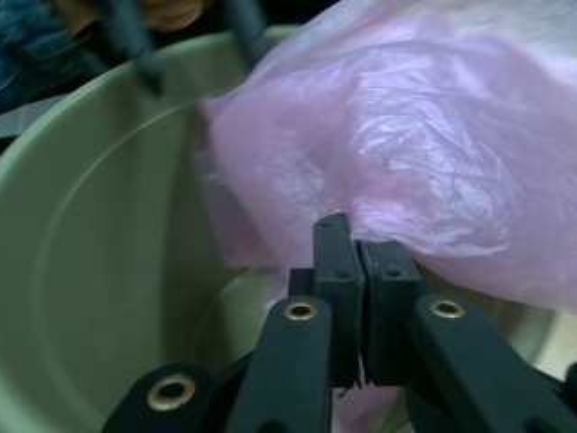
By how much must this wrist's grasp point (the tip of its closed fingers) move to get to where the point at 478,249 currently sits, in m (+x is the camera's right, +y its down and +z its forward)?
(0.044, 0.004, 0.009)

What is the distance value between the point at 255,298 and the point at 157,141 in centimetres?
15.3

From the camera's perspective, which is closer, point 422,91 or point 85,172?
point 422,91

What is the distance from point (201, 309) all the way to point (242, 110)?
195 mm

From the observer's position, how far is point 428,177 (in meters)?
0.13

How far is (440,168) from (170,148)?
169 millimetres

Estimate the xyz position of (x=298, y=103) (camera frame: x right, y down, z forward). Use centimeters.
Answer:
(0.5, -5.0, 17.3)

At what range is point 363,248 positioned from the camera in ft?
0.32

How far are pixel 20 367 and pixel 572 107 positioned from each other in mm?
239

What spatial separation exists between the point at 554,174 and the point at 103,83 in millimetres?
211

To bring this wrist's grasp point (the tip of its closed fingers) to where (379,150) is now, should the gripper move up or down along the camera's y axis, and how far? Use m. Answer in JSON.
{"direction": "up", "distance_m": 0.031}

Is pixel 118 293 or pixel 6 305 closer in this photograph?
pixel 6 305

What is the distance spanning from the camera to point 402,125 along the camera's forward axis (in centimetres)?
15.2

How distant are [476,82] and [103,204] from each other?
0.644 ft

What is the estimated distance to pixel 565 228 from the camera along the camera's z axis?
0.455ft

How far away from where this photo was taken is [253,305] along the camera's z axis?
1.068 ft

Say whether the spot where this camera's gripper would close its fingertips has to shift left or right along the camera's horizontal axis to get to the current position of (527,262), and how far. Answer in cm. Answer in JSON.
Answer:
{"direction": "right", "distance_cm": 6.6}

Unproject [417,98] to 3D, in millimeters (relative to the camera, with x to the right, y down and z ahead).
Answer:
(54, -49, 160)

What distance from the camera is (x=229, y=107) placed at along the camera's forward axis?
183mm

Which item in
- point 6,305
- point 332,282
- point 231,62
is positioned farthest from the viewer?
point 231,62

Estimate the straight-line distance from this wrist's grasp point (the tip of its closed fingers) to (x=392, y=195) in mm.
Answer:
29

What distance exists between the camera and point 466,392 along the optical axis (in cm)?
5.2

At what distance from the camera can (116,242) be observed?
0.753 ft

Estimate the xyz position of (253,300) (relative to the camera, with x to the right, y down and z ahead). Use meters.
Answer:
(-0.028, 0.070, 0.328)

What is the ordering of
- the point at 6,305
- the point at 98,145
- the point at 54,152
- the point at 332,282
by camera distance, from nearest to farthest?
1. the point at 332,282
2. the point at 6,305
3. the point at 54,152
4. the point at 98,145

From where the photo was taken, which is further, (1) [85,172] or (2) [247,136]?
(1) [85,172]

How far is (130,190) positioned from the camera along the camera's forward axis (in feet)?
0.77
